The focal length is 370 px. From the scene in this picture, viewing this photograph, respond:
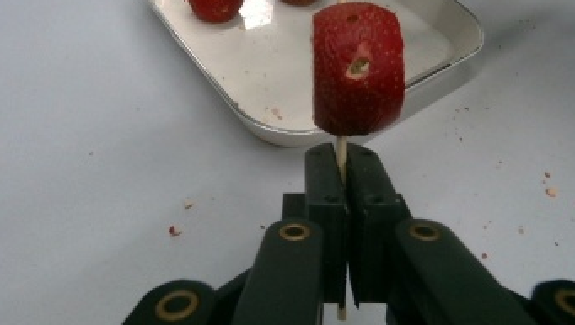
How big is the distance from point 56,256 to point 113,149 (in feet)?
0.148

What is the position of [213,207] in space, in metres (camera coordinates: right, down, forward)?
(-0.028, 0.017, 0.139)

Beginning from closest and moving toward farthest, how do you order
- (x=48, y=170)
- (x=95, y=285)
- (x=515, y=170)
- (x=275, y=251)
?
(x=275, y=251), (x=95, y=285), (x=48, y=170), (x=515, y=170)

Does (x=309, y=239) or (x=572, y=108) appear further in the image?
(x=572, y=108)

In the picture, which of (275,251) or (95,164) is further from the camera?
(95,164)

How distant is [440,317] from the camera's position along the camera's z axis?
2.00 inches

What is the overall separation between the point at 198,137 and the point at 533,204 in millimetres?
147

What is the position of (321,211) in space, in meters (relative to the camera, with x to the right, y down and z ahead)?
(0.007, 0.010, 0.075)

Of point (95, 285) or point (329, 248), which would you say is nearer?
point (329, 248)

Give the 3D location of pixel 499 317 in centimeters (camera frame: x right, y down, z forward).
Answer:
(2.8, 2.1, 4.8)

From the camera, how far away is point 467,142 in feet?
0.559

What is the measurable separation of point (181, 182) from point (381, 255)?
0.093 meters

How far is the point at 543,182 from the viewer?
0.530 feet

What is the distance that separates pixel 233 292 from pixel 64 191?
10.3 centimetres

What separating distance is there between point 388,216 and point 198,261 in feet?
0.258

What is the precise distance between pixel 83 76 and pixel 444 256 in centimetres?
17.0

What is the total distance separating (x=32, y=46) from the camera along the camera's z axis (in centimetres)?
17.6

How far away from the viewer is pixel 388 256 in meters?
0.072

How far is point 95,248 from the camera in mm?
127

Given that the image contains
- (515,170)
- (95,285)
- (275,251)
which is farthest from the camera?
(515,170)

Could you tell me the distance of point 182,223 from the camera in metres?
0.135

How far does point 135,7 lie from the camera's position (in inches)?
7.86

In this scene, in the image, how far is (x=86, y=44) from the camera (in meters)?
0.180
